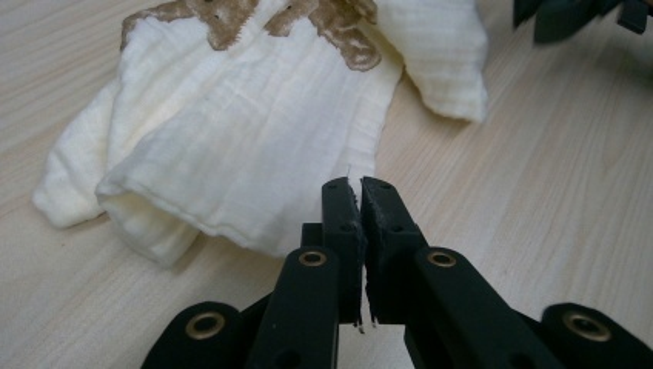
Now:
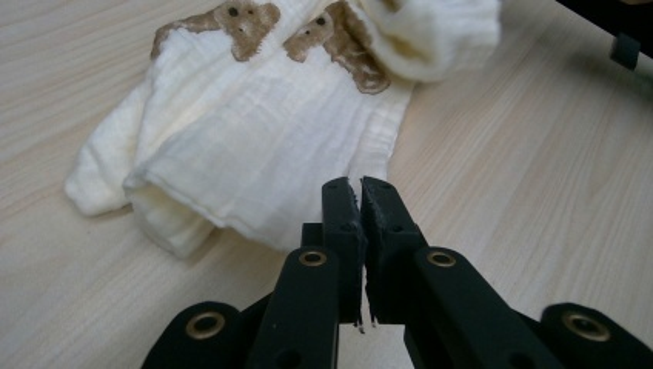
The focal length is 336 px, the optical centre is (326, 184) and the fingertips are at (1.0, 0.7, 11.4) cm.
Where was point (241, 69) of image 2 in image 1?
[219, 59]
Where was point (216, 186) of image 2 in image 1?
[203, 191]
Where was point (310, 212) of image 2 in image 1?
[301, 215]
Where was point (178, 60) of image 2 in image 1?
[147, 51]
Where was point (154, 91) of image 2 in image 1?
[123, 87]
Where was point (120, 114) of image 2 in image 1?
[89, 115]
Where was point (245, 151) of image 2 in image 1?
[229, 149]
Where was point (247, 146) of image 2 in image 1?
[230, 144]
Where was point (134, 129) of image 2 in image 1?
[104, 130]
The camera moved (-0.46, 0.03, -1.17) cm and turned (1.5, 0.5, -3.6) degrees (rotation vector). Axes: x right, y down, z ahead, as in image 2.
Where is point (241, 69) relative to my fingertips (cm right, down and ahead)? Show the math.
In image 1: (219, 59)
Lens distortion: small
Corrected for the turn = (219, 59) rotated by (-1.5, -0.5, 3.6) degrees = (225, 62)
Parallax in x = 225 - 241 = -16 px
Pixels from centre = 225 - 326 = -101 px
Depth = (focal length * move right - pixels from centre * move ahead) / parallax = (336 * (-0.46) - (-101) * (-1.17)) / (-16) = (-154.56 - 118.17) / (-16) = -272.73 / (-16) = 17.0 cm
Right of the camera = (x - centre x) * depth / focal length = (241 - 326) * 17.0 / 336 = -4.3 cm
Down from the camera = (y - centre y) * depth / focal length = (69 - 184) * 17.0 / 336 = -5.8 cm
From the fingertips = (right, down, depth) - fingertips = (-4.3, -5.8, 17.0) - (1.0, 0.7, 11.4) = (-5.3, -6.5, 5.6) cm
Between the fingers? no
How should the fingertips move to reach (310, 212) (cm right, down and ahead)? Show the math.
In image 1: (301, 215)
Lens distortion: small
Corrected for the turn = (301, 215) rotated by (-1.5, -0.5, 3.6) degrees = (296, 222)
Parallax in x = 296 - 310 = -14 px
Pixels from centre = 296 - 326 = -30 px
Depth = (focal length * move right - pixels from centre * move ahead) / parallax = (336 * (-0.46) - (-30) * (-1.17)) / (-14) = (-154.56 - 35.1) / (-14) = -189.66 / (-14) = 13.5 cm
Right of the camera = (x - centre x) * depth / focal length = (310 - 326) * 13.5 / 336 = -0.6 cm
Down from the camera = (y - centre y) * depth / focal length = (212 - 184) * 13.5 / 336 = 1.1 cm
From the fingertips = (right, down, depth) - fingertips = (-0.6, 1.1, 13.5) - (1.0, 0.7, 11.4) = (-1.6, 0.4, 2.1) cm
Between the fingers? no
